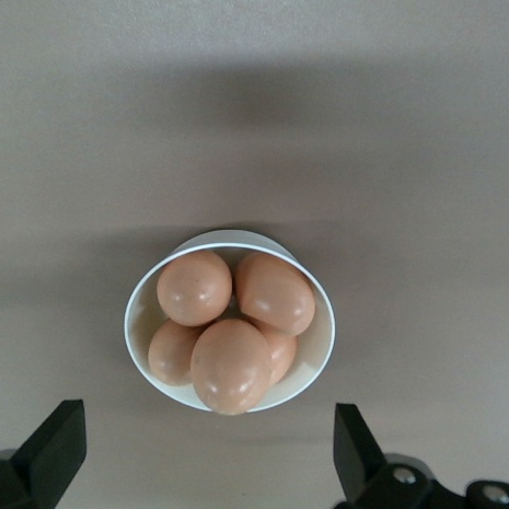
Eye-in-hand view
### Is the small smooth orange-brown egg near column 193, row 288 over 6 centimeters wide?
No

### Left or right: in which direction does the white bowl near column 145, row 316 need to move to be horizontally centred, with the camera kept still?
Right

